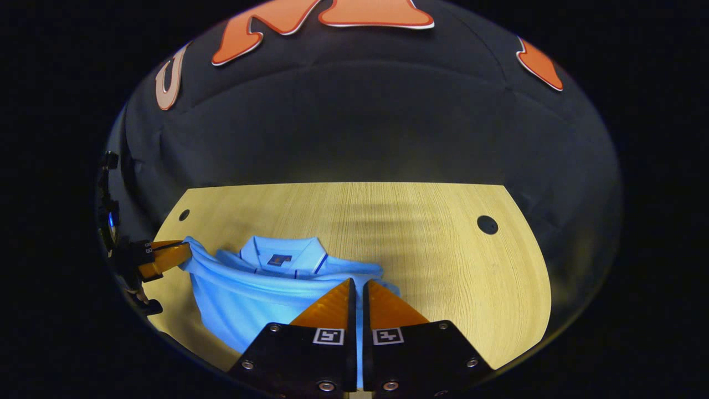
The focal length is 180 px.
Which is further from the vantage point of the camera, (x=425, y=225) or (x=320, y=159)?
(x=320, y=159)

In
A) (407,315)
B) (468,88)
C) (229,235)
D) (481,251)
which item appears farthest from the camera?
(229,235)

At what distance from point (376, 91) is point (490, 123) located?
0.21m

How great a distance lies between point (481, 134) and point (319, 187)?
1.205ft

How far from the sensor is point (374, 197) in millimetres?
365

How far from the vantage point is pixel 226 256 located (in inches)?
10.00

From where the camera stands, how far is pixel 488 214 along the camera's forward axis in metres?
0.30

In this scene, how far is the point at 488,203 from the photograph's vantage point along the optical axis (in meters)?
0.33

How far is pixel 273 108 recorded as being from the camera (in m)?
0.24

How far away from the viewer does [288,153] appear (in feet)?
1.09

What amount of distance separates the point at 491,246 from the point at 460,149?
0.709 ft

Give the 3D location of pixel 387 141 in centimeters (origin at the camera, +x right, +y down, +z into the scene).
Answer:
(5.7, -12.8, 29.5)

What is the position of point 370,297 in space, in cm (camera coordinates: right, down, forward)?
(1.1, 7.4, 10.8)

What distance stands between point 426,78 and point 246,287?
16.66 inches

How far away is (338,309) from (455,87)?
0.33 metres

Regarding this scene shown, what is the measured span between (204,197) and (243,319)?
0.46m

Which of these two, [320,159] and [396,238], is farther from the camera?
[320,159]

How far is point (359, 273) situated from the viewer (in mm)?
241

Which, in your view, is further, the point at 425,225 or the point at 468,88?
the point at 425,225

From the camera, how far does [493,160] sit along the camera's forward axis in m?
0.29

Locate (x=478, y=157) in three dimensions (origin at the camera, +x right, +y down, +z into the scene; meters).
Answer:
(0.256, -0.111, 0.294)

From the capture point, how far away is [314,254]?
0.26 metres

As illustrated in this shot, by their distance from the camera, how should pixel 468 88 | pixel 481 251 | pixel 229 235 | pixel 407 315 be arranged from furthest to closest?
pixel 229 235 → pixel 481 251 → pixel 468 88 → pixel 407 315
